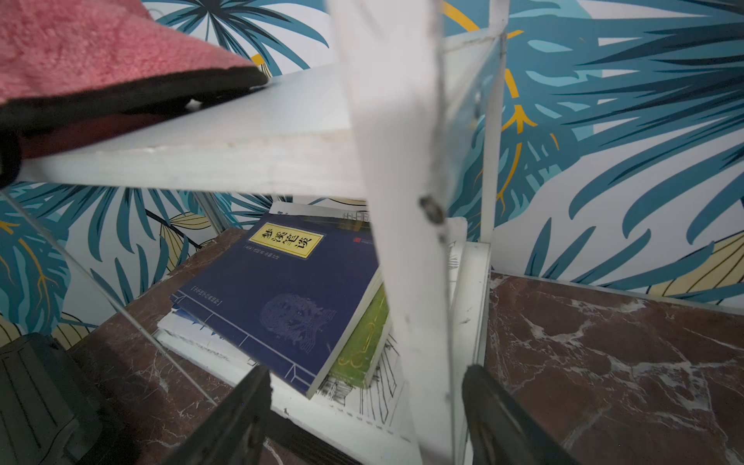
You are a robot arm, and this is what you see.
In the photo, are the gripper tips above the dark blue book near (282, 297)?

no

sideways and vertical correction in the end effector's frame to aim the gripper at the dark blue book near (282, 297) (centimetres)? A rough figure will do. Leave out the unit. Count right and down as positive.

(-7, 6)

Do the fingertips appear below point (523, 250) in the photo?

yes

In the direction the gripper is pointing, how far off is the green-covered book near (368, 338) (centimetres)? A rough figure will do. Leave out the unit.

7

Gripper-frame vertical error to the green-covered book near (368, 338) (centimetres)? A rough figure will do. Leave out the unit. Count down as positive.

6

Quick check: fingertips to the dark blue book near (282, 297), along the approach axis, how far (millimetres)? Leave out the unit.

106

